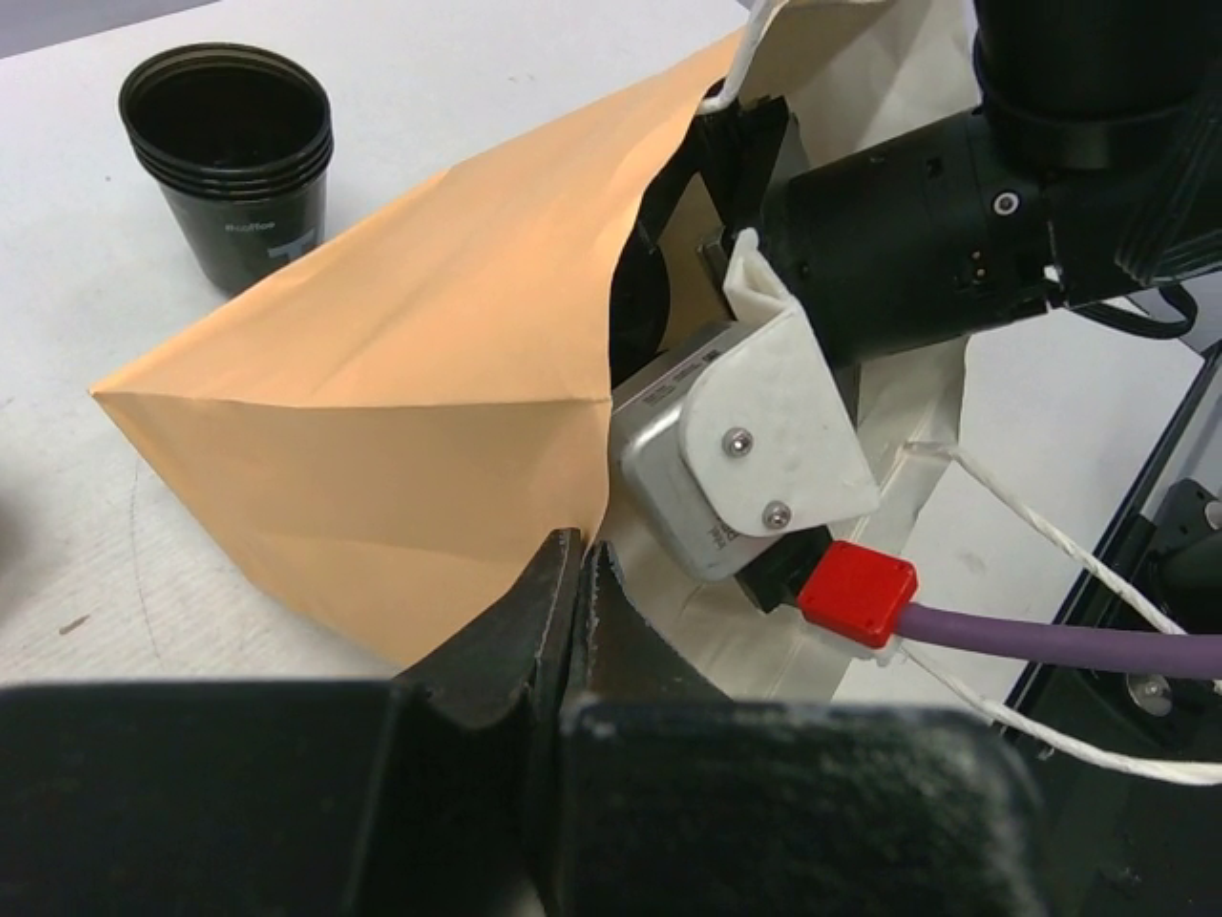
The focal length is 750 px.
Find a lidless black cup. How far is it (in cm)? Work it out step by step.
Location: (226, 123)
Opposite edges: (164, 193), (327, 97)
Size in the image = √((327 - 164)² + (193 - 97)²) = 189 px
True size ≈ 8.9 cm
Distance = focal length · true size / size in the image = 750 · 8.9 / 189 = 35.3 cm
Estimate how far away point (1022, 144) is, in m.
0.16
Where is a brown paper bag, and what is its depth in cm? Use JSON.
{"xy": [379, 428], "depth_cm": 17.4}
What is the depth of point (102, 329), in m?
0.40
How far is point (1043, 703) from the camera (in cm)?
42.0
